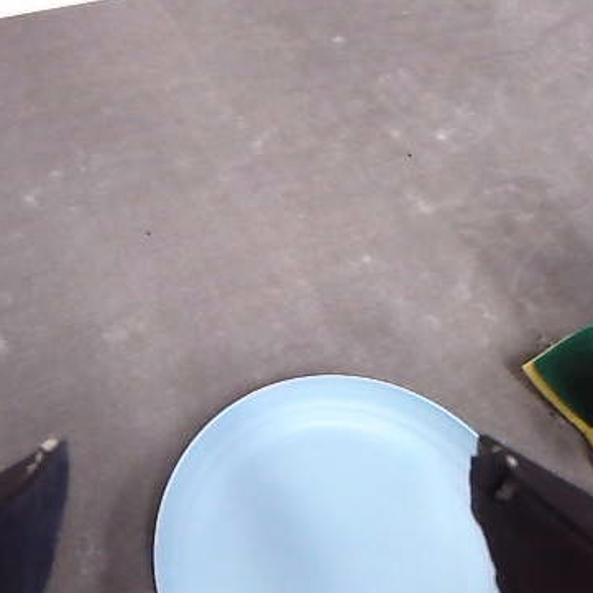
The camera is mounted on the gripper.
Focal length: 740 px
What's the left-right and up-down distance between where the gripper is pointing and the plate seen at (326, 575)? A rough figure will do. Spell it out.
Right three centimetres / down nineteen centimetres
How far away does the sponge seen at (583, 373) sit from the point where this was shot? A rough figure will do. Spell it out.
Forty-five centimetres
How far to the left or right of where the gripper is pointing is the sponge seen at (583, 373)? A rough figure will do. Spell it out.
Right nineteen centimetres
Along the viewing direction, how far away is the plate seen at (326, 575)? A rough figure will do. Spell it out.
Thirty-nine centimetres
